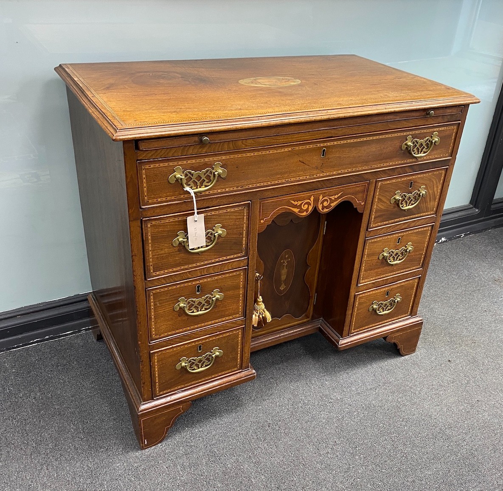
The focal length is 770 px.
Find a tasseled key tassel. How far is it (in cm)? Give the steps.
Location: (260, 309)
Edges: (257, 273), (260, 327)
Span in pixels = √((260 − 257)² + (327 − 273)²) = 54 px
True span ≈ 13.8 cm
Depth = focal length × true span / span in pixels = 770 × 13.8 / 54 = 196.8 cm
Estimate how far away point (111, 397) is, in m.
1.984
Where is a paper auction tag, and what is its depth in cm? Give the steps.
Location: (196, 231)
Edges: (195, 215), (197, 246)
Span in pixels = √((197 − 195)² + (246 − 215)²) = 31 px
True span ≈ 6.8 cm
Depth = focal length × true span / span in pixels = 770 × 6.8 / 31 = 168.9 cm
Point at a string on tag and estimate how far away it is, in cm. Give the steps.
Location: (194, 201)
Edges: (189, 187), (196, 220)
Span in pixels = √((196 − 189)² + (220 − 187)²) = 34 px
True span ≈ 7.0 cm
Depth = focal length × true span / span in pixels = 770 × 7.0 / 34 = 158.5 cm
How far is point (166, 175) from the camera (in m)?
1.552
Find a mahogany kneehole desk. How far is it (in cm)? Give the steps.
Location: (263, 209)
Edges: (91, 281), (478, 100)
Span in pixels = √((478 − 91)² + (281 − 100)²) = 427 px
True span ≈ 98.9 cm
Depth = focal length × true span / span in pixels = 770 × 98.9 / 427 = 178.3 cm
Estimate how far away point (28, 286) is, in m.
2.122
